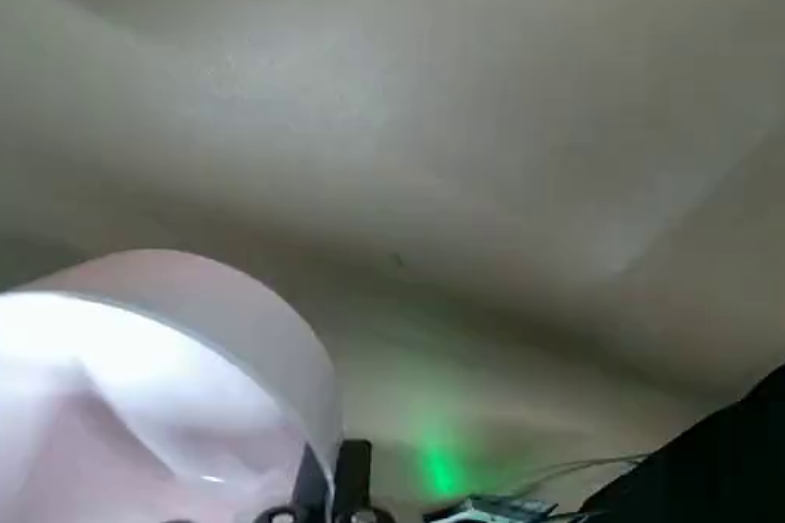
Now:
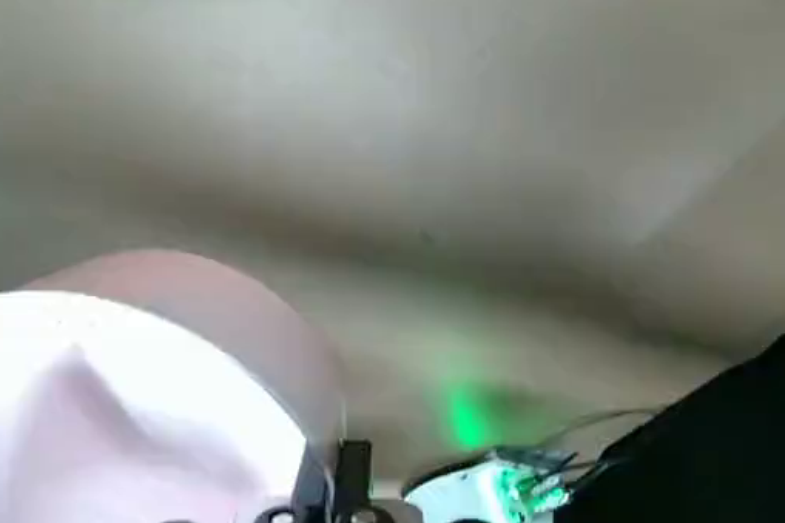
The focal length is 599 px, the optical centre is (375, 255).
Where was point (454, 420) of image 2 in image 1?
[429, 465]
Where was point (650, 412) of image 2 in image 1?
[631, 461]
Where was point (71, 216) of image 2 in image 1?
[27, 226]
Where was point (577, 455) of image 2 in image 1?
[556, 507]
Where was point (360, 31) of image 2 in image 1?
[335, 40]
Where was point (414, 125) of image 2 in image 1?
[389, 142]
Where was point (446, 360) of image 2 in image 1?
[421, 398]
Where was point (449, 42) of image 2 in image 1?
[426, 56]
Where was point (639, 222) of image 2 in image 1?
[617, 255]
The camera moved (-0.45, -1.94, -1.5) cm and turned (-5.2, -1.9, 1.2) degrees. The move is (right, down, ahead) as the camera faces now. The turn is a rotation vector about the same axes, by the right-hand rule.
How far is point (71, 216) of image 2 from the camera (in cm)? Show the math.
Match in image 1: (27, 226)
Lens distortion: small
With the camera's turn undone = (27, 226) rotated by (5.2, 1.9, -1.2) degrees = (49, 179)
Parallax in y = 179 - 216 = -37 px
Pixels from centre = 179 - 255 = -76 px
Depth = (focal length * move down - pixels from centre * move ahead) / parallax = (599 * (-1.94) - (-76) * (-1.5)) / (-37) = (-1162.06 - 114) / (-37) = -1276.06 / (-37) = 34.5 cm
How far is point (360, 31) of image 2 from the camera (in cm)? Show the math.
Match in image 1: (335, 40)
Lens distortion: small
With the camera's turn undone = (335, 40) rotated by (5.2, 1.9, -1.2) degrees = (349, -22)
Parallax in y = -22 - 31 = -53 px
Pixels from centre = -22 - 255 = -277 px
Depth = (focal length * move down - pixels from centre * move ahead) / parallax = (599 * (-1.94) - (-277) * (-1.5)) / (-53) = (-1162.06 - 415.5) / (-53) = -1577.56 / (-53) = 29.8 cm
